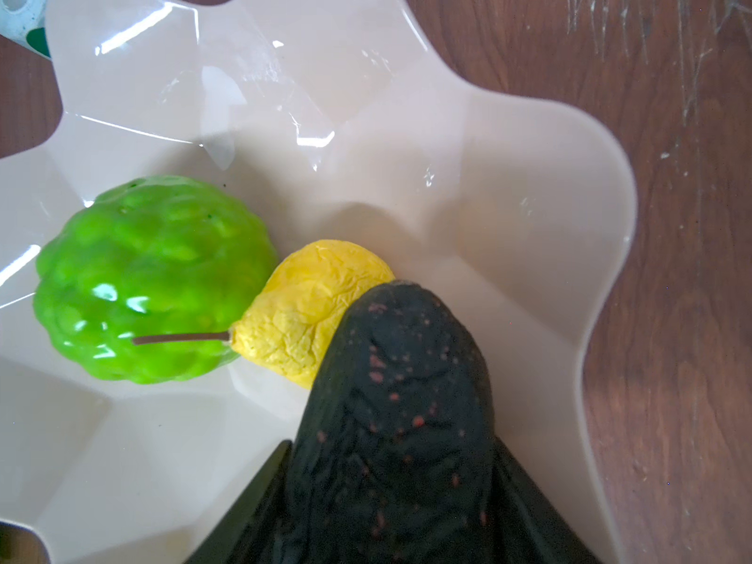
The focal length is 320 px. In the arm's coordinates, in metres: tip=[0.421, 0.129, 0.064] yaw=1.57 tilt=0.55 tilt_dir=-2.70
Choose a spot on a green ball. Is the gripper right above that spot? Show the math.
Green ball: at (151, 278)
Spot straight below the gripper: (386, 456)
Gap right in the image ~ -0.067 m
Gap up in the image ~ 0.050 m
Image right, in the arm's axes = (cos(yaw), sin(yaw)) = (cos(1.57), sin(1.57)) = (0.001, 1.000)
Image up, in the arm's axes = (-sin(yaw), cos(yaw)) = (-1.000, 0.001)
Move = gap right * image right + gap up * image up = -0.067 * (0.001, 1.000) + 0.050 * (-1.000, 0.001) = (-0.050, -0.067) m
New position = tip + move = (0.421, 0.129) + (-0.050, -0.067) = (0.371, 0.062) m
Length of the move = sqrt((-0.050)**2 + (-0.067)**2) = 0.084 m
Lined up (within 0.02 m)? 0.084 >= 0.02, so no
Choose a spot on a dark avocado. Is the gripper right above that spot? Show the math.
Dark avocado: at (395, 372)
Spot straight below the gripper: (386, 456)
Gap right in the image ~ 0.009 m
Gap up in the image ~ 0.030 m
Image right, in the arm's axes = (cos(yaw), sin(yaw)) = (cos(1.57), sin(1.57)) = (0.001, 1.000)
Image up, in the arm's axes = (-sin(yaw), cos(yaw)) = (-1.000, 0.001)
Move = gap right * image right + gap up * image up = 0.009 * (0.001, 1.000) + 0.030 * (-1.000, 0.001) = (-0.030, 0.009) m
New position = tip + move = (0.421, 0.129) + (-0.030, 0.009) = (0.391, 0.138) m
Length of the move = sqrt((-0.030)**2 + 0.009**2) = 0.031 m
Lined up (within 0.02 m)? 0.031 >= 0.02, so no
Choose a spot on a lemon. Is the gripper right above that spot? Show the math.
Lemon: at (307, 313)
Spot straight below the gripper: (386, 456)
Gap right in the image ~ -0.025 m
Gap up in the image ~ 0.040 m
Image right, in the arm's axes = (cos(yaw), sin(yaw)) = (cos(1.57), sin(1.57)) = (0.001, 1.000)
Image up, in the arm's axes = (-sin(yaw), cos(yaw)) = (-1.000, 0.001)
Move = gap right * image right + gap up * image up = -0.025 * (0.001, 1.000) + 0.040 * (-1.000, 0.001) = (-0.040, -0.025) m
New position = tip + move = (0.421, 0.129) + (-0.040, -0.025) = (0.381, 0.104) m
Length of the move = sqrt((-0.040)**2 + (-0.025)**2) = 0.047 m
Lined up (within 0.02 m)? 0.047 >= 0.02, so no
